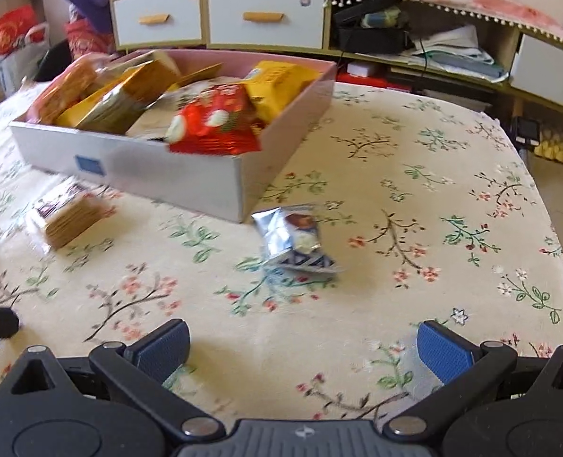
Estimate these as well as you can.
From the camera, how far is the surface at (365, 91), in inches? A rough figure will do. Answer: 14 inches
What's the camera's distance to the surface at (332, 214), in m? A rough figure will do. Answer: 0.21 meters
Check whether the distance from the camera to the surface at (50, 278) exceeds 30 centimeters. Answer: no
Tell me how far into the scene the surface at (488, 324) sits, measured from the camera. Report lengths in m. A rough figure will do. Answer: 0.15 meters
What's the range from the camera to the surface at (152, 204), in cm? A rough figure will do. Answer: 22 centimeters
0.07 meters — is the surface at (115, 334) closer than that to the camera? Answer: no
